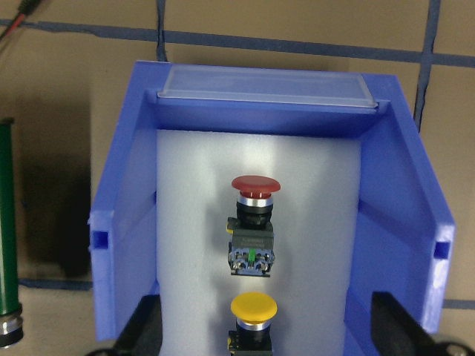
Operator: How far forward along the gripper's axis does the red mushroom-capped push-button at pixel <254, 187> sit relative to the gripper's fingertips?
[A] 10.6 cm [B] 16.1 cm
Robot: A
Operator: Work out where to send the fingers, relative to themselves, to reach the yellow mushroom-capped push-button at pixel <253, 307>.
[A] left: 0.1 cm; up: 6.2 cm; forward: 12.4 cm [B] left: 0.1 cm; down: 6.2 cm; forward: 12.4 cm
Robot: B
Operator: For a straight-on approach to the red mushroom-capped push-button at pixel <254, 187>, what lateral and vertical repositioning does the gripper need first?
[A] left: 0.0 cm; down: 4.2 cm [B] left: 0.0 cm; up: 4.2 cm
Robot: B
